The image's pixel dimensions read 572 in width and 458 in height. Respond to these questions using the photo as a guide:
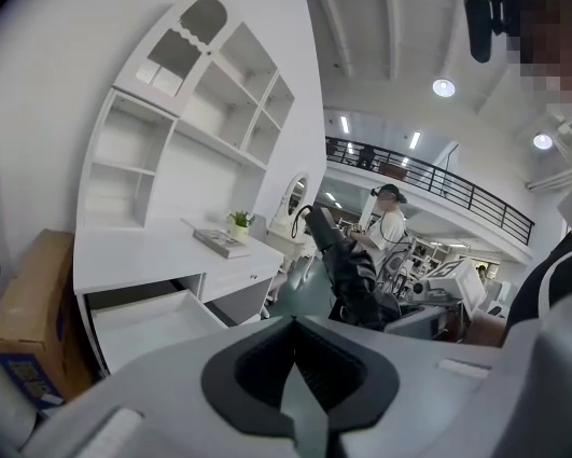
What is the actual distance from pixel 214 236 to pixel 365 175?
4612 mm

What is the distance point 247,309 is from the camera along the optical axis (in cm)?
122.1

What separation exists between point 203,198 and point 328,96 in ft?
18.925

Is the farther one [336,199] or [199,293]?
[336,199]

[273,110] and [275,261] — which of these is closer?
[275,261]

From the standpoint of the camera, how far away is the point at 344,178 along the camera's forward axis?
455.4 cm

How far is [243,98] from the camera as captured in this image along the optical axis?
0.846 metres

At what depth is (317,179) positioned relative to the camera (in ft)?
9.309

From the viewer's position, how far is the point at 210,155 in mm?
1023

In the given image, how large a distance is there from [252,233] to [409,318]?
1.611m

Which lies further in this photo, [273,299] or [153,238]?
[273,299]

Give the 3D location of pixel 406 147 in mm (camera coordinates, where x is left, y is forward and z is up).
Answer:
(-3961, 4341, 2797)

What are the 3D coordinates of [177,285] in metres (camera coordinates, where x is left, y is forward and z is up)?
(0.491, 0.635, -0.245)

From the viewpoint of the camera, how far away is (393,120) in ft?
13.187

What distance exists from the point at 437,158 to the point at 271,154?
19.896 ft

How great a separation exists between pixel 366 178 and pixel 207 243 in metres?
4.691

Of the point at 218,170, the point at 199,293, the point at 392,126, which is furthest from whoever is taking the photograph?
the point at 392,126

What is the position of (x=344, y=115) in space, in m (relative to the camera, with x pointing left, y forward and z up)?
(-1.923, 4.756, 3.882)

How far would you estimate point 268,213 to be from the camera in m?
1.924

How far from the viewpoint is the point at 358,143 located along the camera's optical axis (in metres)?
4.661

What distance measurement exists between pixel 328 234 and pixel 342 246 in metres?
0.023

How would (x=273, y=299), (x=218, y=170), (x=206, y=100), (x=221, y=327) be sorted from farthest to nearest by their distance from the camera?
1. (x=273, y=299)
2. (x=218, y=170)
3. (x=206, y=100)
4. (x=221, y=327)

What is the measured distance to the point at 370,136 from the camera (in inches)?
189.18
